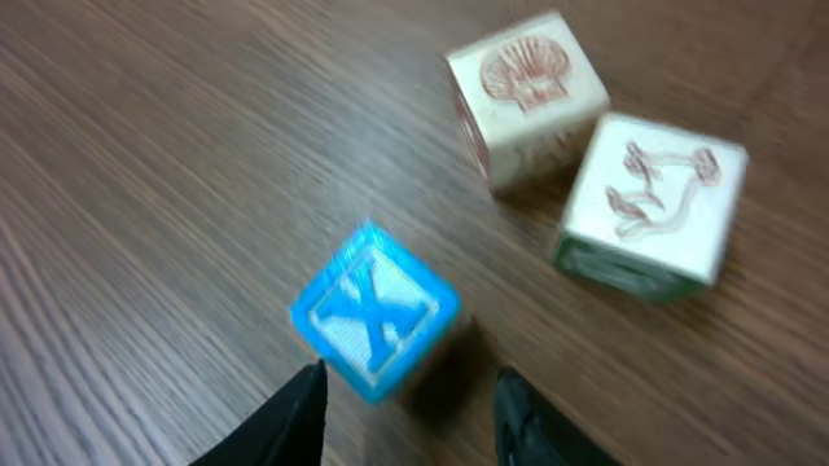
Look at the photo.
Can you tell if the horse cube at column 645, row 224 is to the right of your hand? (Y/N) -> Y
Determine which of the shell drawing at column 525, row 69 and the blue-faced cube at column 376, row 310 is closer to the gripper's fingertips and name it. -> the blue-faced cube
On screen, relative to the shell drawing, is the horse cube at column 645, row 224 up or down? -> down
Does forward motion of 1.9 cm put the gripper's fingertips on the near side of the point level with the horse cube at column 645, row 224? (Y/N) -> N
